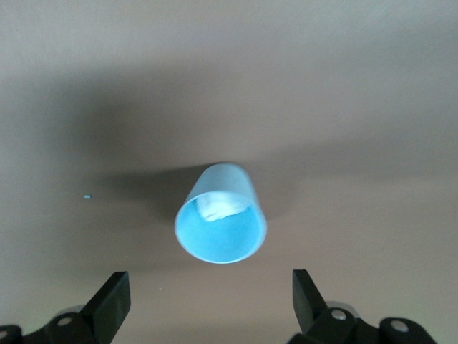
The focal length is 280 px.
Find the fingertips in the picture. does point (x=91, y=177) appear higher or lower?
Higher.
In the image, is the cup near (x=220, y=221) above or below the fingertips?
Above.
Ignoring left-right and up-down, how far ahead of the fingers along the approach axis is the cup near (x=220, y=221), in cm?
14.2 cm.
